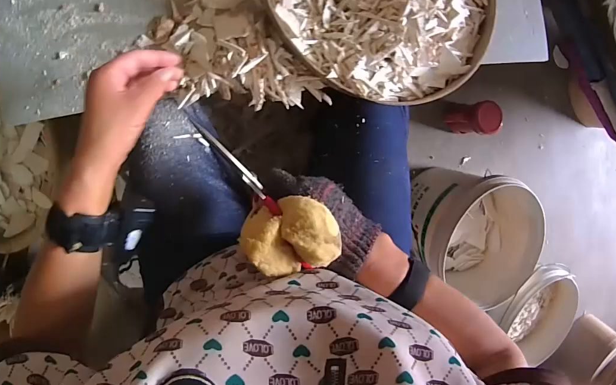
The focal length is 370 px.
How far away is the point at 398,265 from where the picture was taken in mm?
346

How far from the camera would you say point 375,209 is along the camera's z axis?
1.542 ft

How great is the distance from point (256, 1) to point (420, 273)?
0.343 m

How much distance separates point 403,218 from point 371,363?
0.300m

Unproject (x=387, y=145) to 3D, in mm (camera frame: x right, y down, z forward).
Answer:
(104, -57, 467)

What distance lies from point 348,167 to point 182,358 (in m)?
0.336

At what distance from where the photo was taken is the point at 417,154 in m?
0.995

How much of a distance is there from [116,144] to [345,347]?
234 mm

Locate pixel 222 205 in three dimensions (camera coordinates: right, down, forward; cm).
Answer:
(-11.1, 1.8, 47.2)

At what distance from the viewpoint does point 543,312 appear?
0.825 m

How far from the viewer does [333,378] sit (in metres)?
0.213

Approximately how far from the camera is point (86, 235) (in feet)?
0.869

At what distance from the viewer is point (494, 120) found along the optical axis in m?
0.820

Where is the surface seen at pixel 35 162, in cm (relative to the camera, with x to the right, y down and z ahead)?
(-58.5, -4.9, 63.7)

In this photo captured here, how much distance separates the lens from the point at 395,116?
479mm

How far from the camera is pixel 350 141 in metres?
0.476
